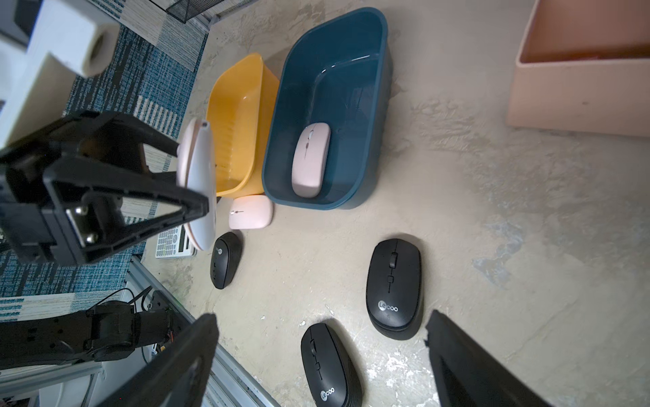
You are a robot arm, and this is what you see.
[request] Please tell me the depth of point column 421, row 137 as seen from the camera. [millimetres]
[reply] 282
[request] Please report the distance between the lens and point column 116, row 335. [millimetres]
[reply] 399
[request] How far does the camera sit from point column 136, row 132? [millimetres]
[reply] 159
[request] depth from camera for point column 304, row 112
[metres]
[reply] 0.386
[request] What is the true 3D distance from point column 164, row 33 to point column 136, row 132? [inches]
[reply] 28.9
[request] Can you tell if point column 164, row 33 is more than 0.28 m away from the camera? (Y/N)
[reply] Y
